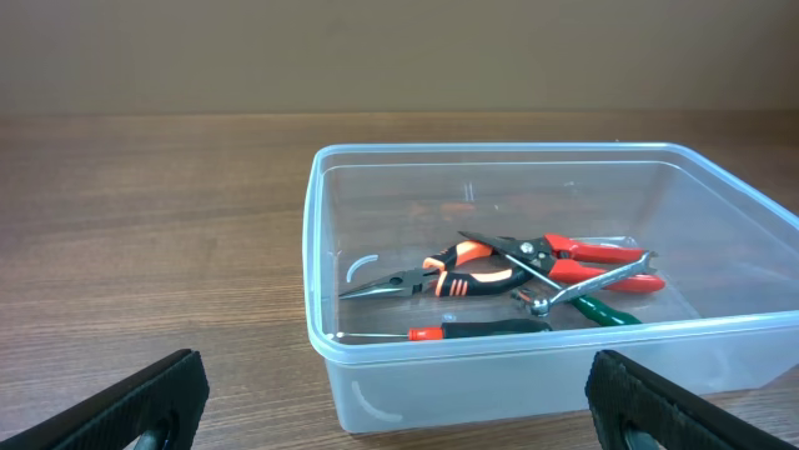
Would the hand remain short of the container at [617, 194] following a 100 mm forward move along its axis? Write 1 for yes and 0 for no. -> 1
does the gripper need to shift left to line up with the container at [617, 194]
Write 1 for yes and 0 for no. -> 0
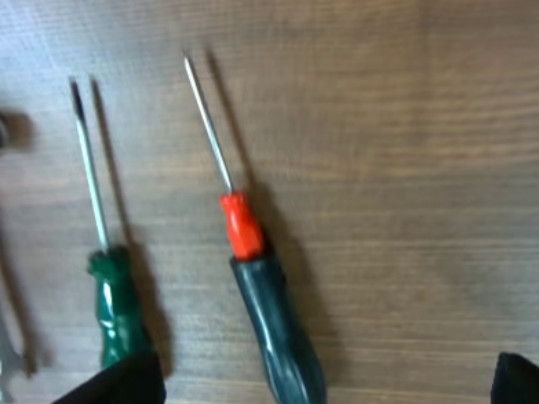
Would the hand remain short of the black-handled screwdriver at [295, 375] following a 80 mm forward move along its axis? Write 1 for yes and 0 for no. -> 0
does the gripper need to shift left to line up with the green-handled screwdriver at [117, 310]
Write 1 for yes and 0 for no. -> 1
